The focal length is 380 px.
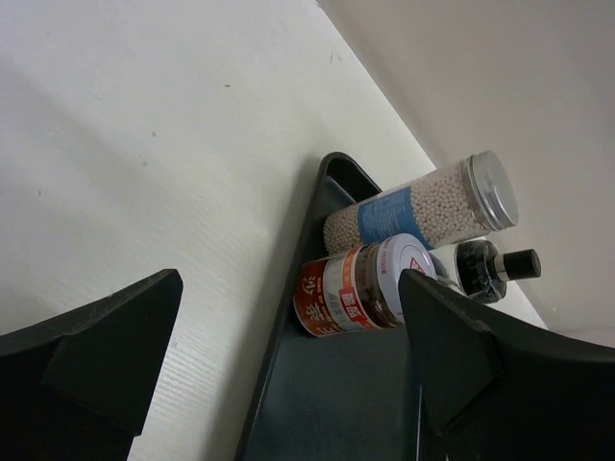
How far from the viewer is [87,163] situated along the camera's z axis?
0.21 m

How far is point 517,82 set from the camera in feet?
1.62

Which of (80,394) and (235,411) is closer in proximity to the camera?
(80,394)

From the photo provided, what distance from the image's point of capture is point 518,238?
0.70 m

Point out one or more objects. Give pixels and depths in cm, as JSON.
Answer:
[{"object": "black tray", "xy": [322, 398], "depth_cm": 28.8}]

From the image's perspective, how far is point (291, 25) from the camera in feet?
1.34

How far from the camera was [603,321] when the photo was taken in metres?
0.81

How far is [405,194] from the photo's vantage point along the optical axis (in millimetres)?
288

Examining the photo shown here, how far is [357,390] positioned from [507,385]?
0.903ft

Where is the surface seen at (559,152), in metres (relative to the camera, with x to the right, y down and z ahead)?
(0.384, -0.124, 0.548)

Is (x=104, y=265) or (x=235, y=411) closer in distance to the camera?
(x=104, y=265)

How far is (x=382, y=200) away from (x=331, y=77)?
0.21 m

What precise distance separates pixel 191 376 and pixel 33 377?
0.512 ft

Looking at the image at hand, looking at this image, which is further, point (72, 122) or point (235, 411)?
point (235, 411)

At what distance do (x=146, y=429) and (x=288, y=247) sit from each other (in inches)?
6.40

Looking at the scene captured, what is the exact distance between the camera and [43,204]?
188 millimetres

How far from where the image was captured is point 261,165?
1.022ft

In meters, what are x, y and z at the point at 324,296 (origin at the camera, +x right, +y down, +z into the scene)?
(0.017, 0.042, 0.263)
